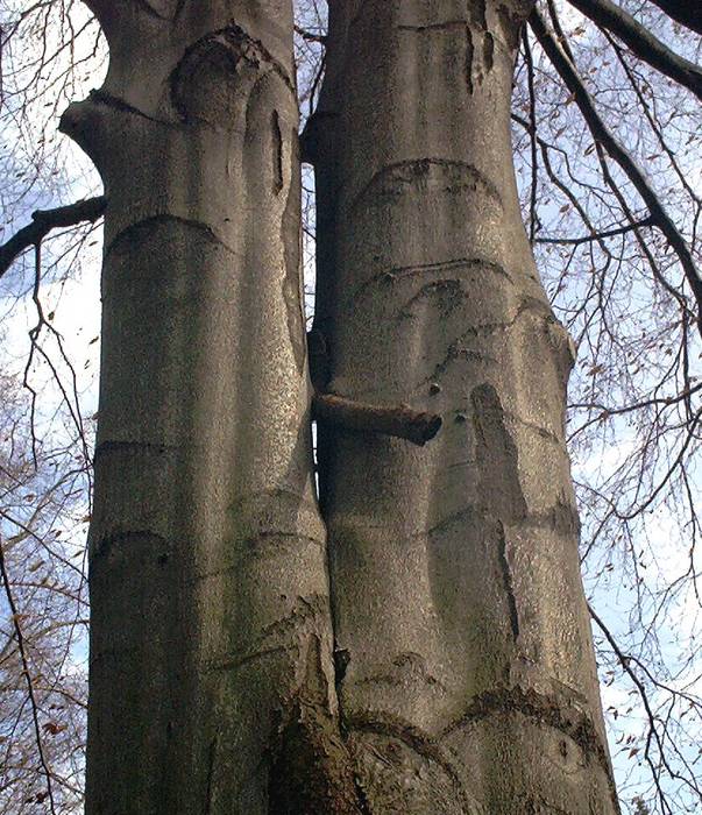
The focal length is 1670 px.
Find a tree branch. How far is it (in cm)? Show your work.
Position in the image: (376, 418)
Opposite edges: (312, 405), (438, 430)
Size in the image = √((438 - 312)² + (430 - 405)²) = 128 px
Physical size ≈ 27.4 cm
Distance = focal length · physical size / size in the image = 1670 · 27.4 / 128 = 357.5 cm
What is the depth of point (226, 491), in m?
3.40
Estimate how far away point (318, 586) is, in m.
3.34
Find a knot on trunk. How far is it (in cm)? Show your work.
Position in the image: (221, 76)
Opposite edges: (174, 106), (264, 47)
Size in the image = √((264 - 174)² + (106 - 47)²) = 108 px
Physical size ≈ 25.6 cm
Distance = focal length · physical size / size in the image = 1670 · 25.6 / 108 = 395.9 cm
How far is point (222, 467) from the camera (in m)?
3.43
